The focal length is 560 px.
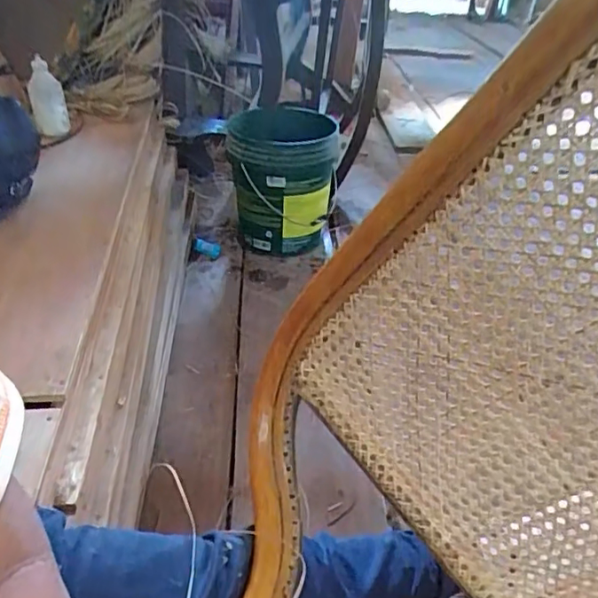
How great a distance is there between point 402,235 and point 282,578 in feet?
1.100

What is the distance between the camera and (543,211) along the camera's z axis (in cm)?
38.7

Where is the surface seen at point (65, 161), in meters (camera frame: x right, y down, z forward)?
(-0.541, -0.317, 1.288)

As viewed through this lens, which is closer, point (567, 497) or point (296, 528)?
point (567, 497)

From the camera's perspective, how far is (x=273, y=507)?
0.551m

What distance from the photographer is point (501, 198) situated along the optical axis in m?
0.401

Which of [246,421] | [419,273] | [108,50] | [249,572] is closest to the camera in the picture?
[419,273]

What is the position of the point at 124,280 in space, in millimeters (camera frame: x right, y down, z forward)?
(-300, -31, 959)

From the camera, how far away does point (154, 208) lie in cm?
128.2

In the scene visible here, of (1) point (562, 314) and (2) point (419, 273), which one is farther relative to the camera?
(2) point (419, 273)

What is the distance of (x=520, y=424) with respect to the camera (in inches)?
17.87

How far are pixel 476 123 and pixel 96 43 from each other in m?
1.413

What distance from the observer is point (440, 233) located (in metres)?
0.434

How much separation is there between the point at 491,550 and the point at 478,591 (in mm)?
52

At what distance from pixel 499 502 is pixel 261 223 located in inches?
42.96

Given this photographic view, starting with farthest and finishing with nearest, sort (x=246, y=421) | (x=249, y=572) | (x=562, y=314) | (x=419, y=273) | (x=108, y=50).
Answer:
(x=108, y=50) → (x=246, y=421) → (x=249, y=572) → (x=419, y=273) → (x=562, y=314)

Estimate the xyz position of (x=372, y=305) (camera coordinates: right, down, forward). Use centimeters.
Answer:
(6.5, 0.6, 49.7)

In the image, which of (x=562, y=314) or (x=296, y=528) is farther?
(x=296, y=528)

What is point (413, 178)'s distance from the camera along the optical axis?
16.99 inches

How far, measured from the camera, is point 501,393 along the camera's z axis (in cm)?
45.3

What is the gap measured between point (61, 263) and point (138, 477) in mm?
400

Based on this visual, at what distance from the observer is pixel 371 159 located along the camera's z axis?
7.119ft

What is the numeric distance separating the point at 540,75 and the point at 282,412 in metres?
0.375
